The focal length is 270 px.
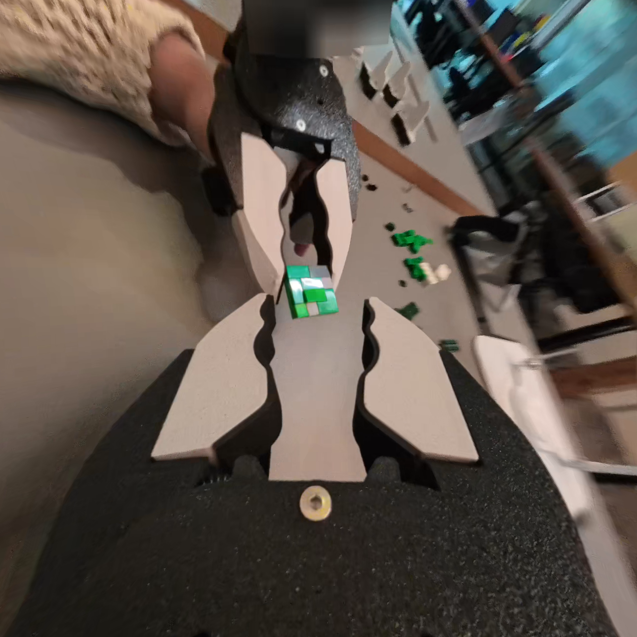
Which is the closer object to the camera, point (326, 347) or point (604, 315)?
point (326, 347)

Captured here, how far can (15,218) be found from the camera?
0.148 m

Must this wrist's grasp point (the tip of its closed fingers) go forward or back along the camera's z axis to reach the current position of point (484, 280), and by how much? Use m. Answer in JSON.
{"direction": "forward", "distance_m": 0.316}

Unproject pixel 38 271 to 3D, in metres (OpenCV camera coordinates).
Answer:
(-0.151, -0.025, 0.144)

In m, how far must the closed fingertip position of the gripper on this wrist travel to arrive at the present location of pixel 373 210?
0.276

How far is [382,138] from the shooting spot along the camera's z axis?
409 mm

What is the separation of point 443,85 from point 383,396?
5604 millimetres

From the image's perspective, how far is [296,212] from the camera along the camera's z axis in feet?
0.660

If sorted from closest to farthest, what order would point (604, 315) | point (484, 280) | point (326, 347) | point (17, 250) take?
point (17, 250) < point (326, 347) < point (484, 280) < point (604, 315)

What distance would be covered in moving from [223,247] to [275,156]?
3.43 inches

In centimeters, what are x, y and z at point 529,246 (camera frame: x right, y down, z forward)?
(31.7, -10.9, 40.1)

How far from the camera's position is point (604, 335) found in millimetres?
1442

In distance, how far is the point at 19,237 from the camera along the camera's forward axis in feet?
0.477

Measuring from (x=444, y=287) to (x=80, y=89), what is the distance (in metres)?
0.417

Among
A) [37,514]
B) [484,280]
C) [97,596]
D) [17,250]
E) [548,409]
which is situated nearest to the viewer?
[97,596]

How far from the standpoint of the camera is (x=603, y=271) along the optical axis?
4.152 feet

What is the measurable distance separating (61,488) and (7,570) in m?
0.027

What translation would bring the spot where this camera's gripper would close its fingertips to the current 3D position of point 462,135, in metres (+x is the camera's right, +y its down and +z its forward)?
(1.446, -1.830, 2.544)

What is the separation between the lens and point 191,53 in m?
0.176

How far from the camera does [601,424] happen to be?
98.56 inches

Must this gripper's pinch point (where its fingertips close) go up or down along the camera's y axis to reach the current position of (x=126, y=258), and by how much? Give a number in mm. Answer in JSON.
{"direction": "up", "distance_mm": 29}

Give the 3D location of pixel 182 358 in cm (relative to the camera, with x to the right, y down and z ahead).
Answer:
(-4.5, 1.3, 8.8)

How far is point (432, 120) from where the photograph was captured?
628 mm

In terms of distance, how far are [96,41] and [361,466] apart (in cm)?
33.3

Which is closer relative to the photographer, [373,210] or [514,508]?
[514,508]

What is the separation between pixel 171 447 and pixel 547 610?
0.237 ft

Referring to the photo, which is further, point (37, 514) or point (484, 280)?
point (484, 280)
